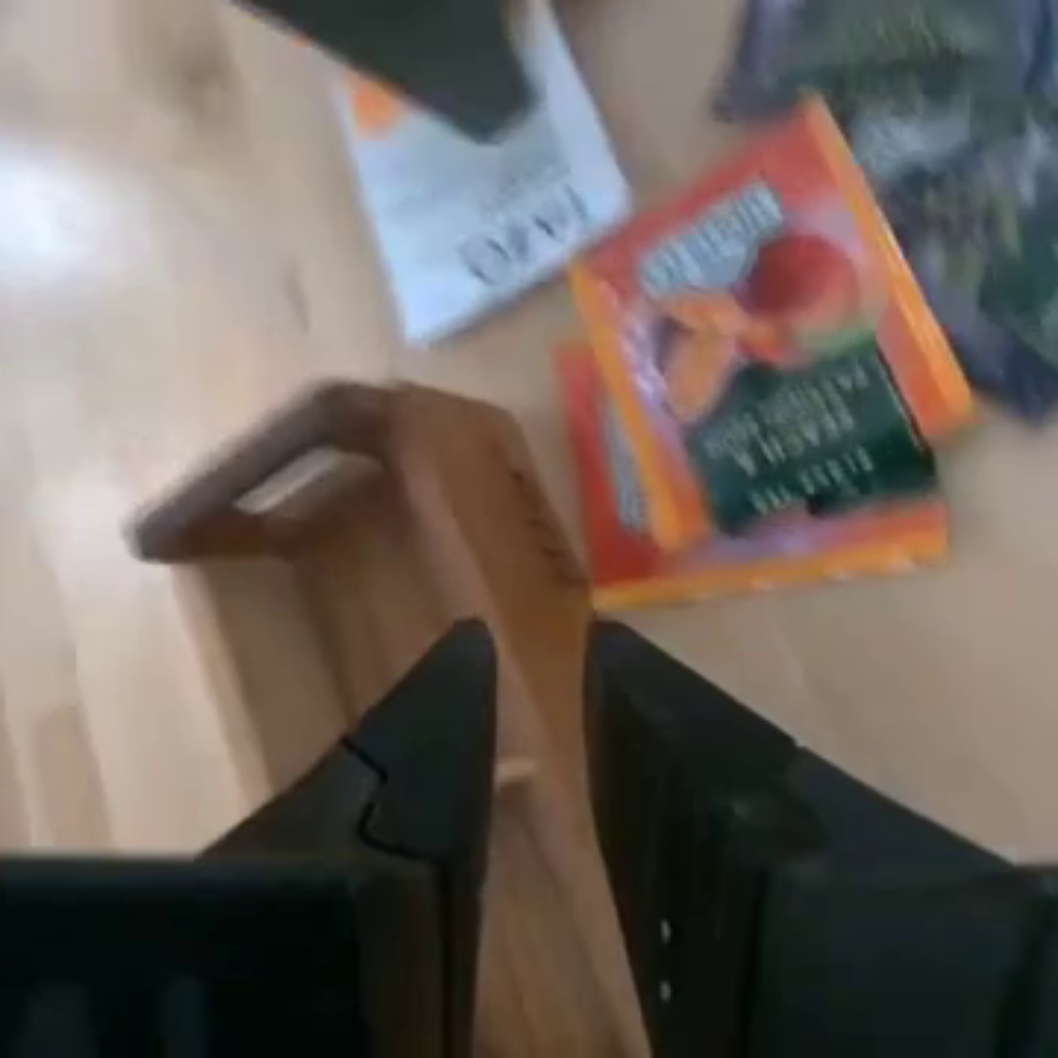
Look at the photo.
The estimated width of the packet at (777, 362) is 6.5cm.
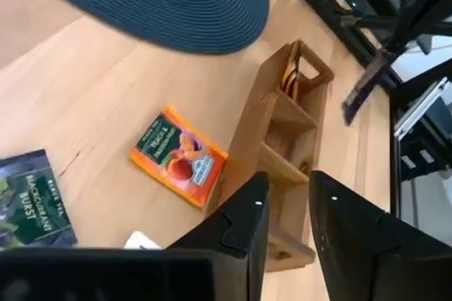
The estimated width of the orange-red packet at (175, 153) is 7.5cm.
